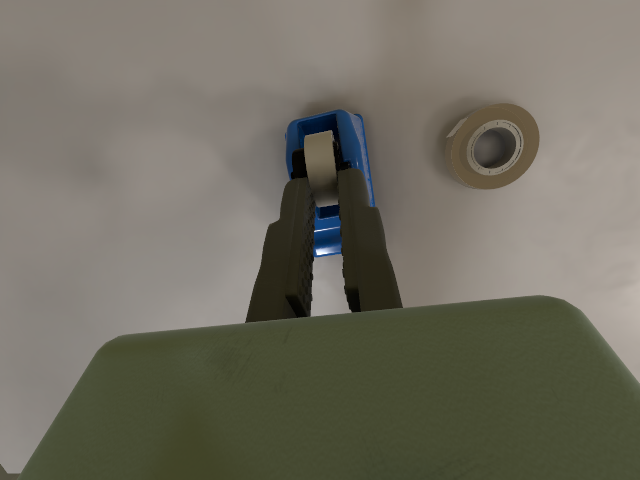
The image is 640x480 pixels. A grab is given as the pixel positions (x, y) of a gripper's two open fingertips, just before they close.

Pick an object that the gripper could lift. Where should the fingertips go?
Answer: [[482, 204], [490, 89]]

